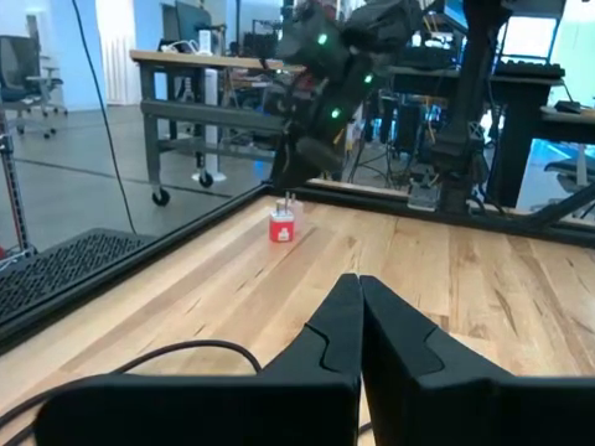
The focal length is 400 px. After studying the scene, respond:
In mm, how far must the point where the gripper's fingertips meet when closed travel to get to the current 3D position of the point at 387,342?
36

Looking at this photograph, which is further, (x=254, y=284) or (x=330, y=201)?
(x=330, y=201)

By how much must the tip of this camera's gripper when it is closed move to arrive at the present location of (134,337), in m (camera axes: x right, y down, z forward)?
(-0.168, 0.086, 0.273)

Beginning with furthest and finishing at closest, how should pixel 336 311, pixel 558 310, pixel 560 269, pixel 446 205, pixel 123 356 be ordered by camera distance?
pixel 446 205 → pixel 560 269 → pixel 558 310 → pixel 123 356 → pixel 336 311

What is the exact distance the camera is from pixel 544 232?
0.640 metres

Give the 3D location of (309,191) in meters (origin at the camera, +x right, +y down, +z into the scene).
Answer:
(0.024, -0.060, 0.759)

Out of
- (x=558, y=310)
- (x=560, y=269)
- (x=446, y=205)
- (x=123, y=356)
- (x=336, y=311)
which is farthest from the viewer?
(x=446, y=205)

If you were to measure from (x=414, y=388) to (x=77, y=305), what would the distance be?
437 mm

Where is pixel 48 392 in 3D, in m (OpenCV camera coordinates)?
(-0.188, 0.128, 0.314)

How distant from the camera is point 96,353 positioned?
1.181 ft

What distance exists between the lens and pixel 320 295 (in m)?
0.464

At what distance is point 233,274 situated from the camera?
0.500m

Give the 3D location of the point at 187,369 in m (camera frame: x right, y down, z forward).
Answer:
(-0.092, 0.124, 0.345)

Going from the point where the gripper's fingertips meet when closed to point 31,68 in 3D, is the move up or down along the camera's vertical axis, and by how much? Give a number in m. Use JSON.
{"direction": "up", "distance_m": 1.399}

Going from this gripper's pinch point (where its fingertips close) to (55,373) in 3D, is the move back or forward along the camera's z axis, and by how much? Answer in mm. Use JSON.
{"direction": "forward", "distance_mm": 226}

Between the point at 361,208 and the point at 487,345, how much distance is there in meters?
0.384

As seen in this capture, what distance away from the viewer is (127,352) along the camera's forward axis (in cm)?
36.3

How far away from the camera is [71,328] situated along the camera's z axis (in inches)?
15.35

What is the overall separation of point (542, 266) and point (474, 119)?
0.875ft

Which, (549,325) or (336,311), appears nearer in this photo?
(336,311)

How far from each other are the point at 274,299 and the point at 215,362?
0.114m

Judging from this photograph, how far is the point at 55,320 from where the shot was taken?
397mm

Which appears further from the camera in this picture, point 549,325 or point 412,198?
point 412,198

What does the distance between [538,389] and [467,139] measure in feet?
2.310

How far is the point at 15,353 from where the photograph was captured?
13.97 inches

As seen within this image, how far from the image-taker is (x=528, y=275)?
1.718 ft

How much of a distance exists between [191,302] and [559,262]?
20.68 inches
